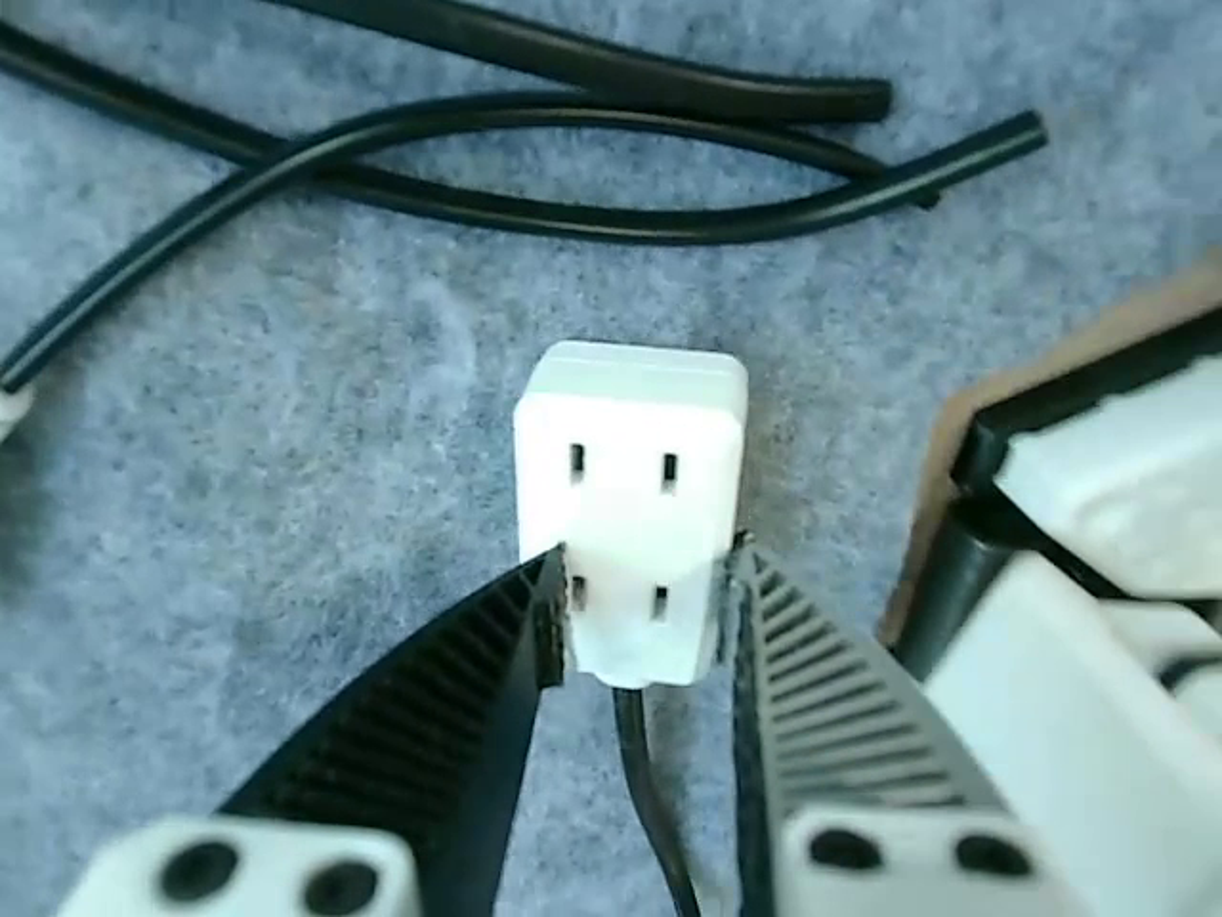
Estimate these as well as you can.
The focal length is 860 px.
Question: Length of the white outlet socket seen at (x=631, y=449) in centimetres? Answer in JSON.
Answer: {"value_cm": 5.9}

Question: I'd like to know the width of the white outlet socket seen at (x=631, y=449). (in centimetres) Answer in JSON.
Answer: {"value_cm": 3.4}

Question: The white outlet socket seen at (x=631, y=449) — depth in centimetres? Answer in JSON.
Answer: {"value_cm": 13.2}

